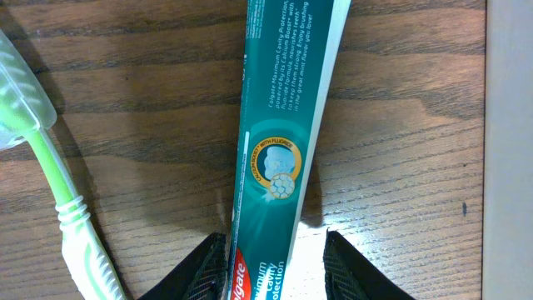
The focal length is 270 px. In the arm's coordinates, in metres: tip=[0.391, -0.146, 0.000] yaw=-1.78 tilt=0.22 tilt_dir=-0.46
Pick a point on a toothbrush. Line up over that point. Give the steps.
Toothbrush: pixel (28, 116)
Going straight down, the gripper lands at: (266, 246)
Error right in the picture ≈ -0.071 m
Error up in the picture ≈ 0.045 m
Picture right, in the arm's axes = (cos(yaw), sin(yaw)) = (cos(-1.78), sin(-1.78)) = (-0.208, -0.978)
Picture up, in the arm's axes = (-sin(yaw), cos(yaw)) = (0.978, -0.208)
Move = error right × picture right + error up × picture up = -0.071 × (-0.208, -0.978) + 0.045 × (0.978, -0.208) = (0.059, 0.060) m
Goal = tip + move = (0.391, -0.146) + (0.059, 0.060) = (0.450, -0.086) m
Length of the move = √(0.059² + 0.060²) = 0.084 m
Lined up to begin with (within 0.02 m)? 0.084 ≥ 0.02, so no
